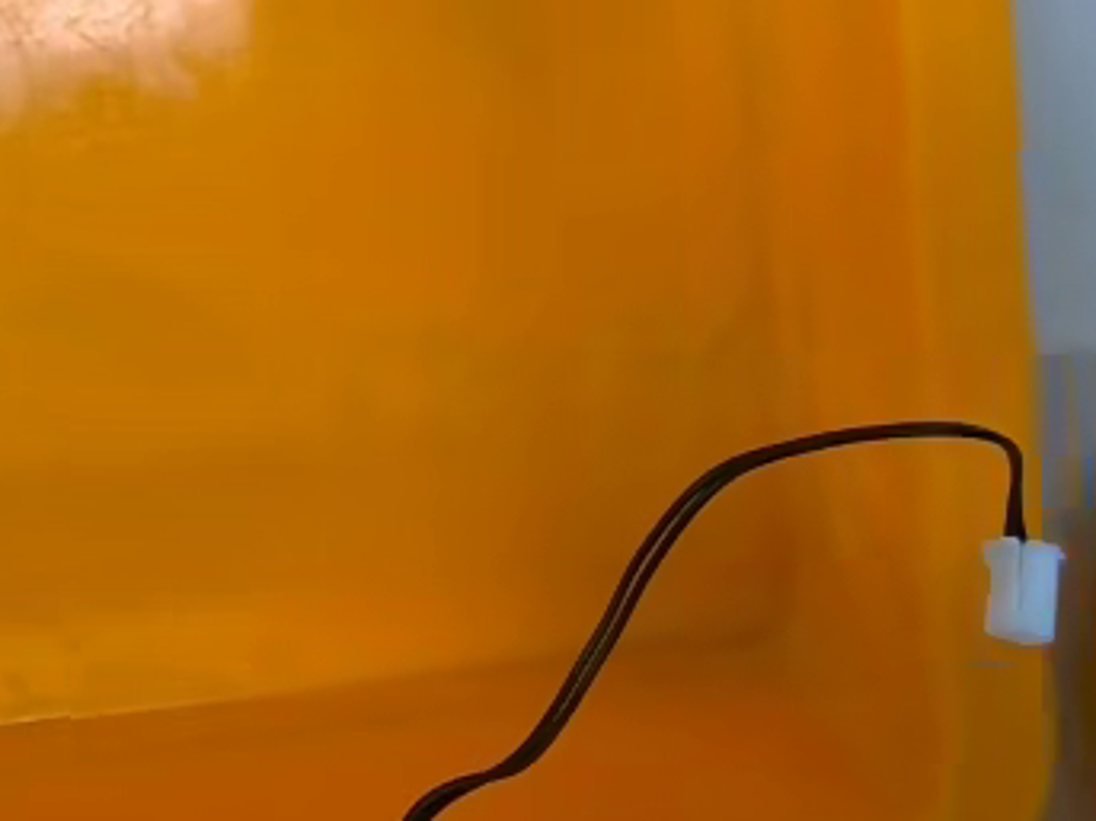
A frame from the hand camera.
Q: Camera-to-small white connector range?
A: 0.186 m, roughly.
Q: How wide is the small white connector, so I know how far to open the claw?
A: Looks like 0.010 m.
